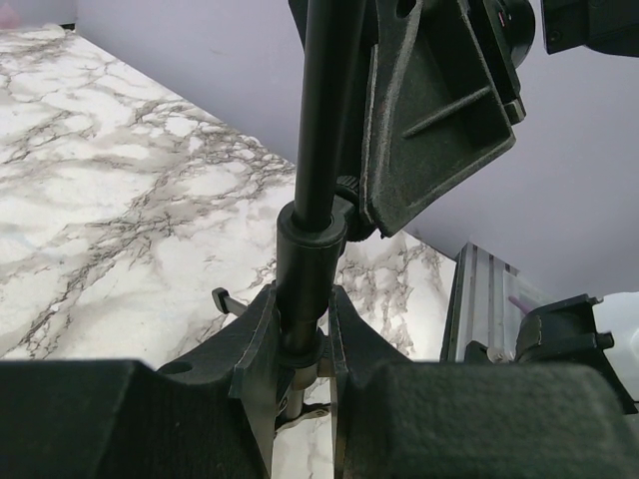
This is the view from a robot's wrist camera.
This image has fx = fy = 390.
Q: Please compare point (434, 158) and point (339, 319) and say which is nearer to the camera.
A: Point (339, 319)
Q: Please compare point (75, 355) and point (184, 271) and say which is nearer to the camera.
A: Point (75, 355)
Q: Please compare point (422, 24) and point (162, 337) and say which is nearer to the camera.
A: Point (422, 24)
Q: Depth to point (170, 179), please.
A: 45.4 cm
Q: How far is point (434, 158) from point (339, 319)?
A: 7.2 cm
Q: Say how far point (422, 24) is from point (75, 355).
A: 29.8 cm
